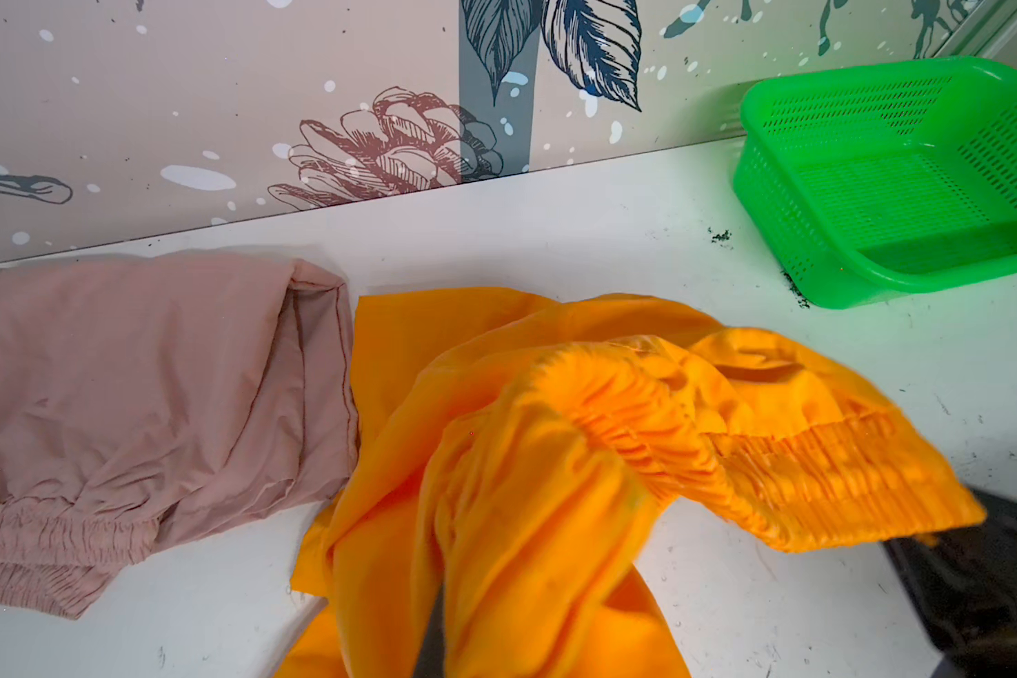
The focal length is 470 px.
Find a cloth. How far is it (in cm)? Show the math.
Position in the image: (136, 410)
Opposite edges: (101, 257), (118, 570)
Size in the image = √((118 − 101)² + (570 − 257)²) = 313 px
Actual size ≈ 27.4 cm
Depth = focal length × actual size / size in the image = 470 × 27.4 / 313 = 41.1 cm
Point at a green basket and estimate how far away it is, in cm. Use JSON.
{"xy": [922, 176], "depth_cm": 59.0}
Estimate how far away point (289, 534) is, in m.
0.369
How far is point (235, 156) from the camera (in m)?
0.476
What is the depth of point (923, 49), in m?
0.600
